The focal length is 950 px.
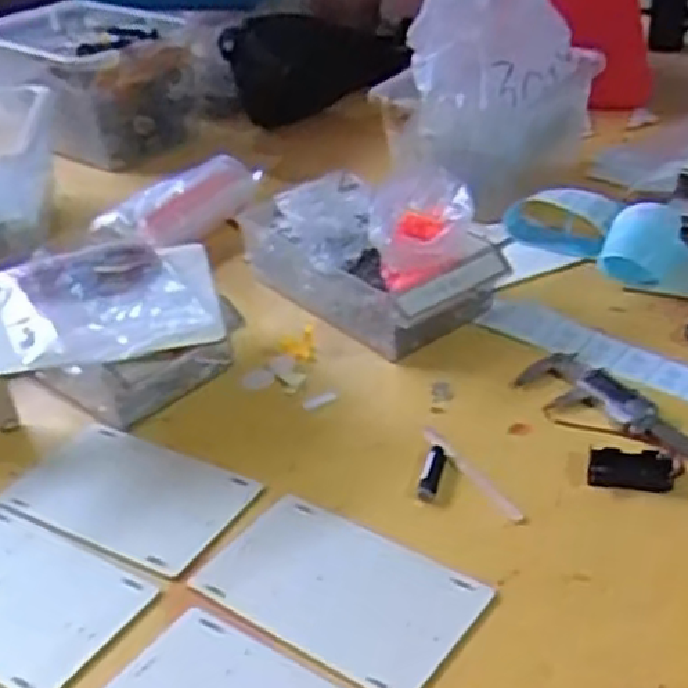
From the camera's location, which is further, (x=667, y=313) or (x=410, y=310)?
(x=667, y=313)

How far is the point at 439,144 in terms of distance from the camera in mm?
1046

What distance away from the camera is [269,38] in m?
1.330

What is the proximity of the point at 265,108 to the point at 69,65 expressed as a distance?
0.305 m

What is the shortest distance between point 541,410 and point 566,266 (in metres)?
0.237

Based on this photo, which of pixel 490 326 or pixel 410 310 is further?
pixel 490 326

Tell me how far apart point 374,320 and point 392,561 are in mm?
262

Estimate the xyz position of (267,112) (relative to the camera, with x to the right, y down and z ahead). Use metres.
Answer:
(-0.110, -0.337, 1.409)

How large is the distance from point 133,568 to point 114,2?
1.030m

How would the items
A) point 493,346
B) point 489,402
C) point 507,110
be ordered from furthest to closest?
point 507,110
point 493,346
point 489,402

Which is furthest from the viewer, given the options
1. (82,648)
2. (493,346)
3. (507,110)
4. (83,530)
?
(507,110)

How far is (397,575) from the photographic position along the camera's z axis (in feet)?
1.953

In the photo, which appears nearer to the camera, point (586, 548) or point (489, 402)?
point (586, 548)

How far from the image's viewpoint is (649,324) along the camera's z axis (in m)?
0.835

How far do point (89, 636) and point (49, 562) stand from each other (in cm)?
8.0

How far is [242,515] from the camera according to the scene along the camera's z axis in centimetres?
65.8

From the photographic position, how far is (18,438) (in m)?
0.769

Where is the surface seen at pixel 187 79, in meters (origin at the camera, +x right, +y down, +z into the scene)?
(-0.206, -0.349, 1.285)

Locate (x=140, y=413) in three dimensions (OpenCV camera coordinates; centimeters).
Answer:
(-16.1, 5.5, 76.3)

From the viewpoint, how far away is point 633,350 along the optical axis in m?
0.776

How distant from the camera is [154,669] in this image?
555 mm

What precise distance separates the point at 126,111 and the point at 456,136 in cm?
45.0

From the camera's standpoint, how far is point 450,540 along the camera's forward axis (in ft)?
2.053
